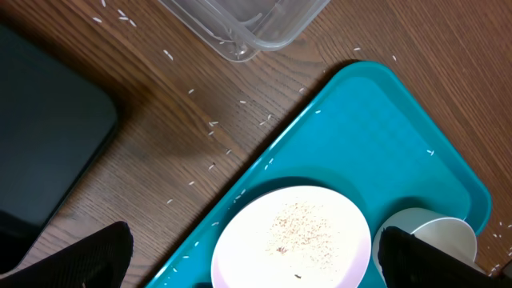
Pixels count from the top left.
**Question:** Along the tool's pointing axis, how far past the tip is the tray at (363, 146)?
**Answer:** ~19 cm

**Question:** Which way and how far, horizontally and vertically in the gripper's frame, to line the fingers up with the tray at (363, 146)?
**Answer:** right: 12 cm; down: 6 cm

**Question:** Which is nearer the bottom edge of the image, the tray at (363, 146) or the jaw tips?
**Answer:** the jaw tips

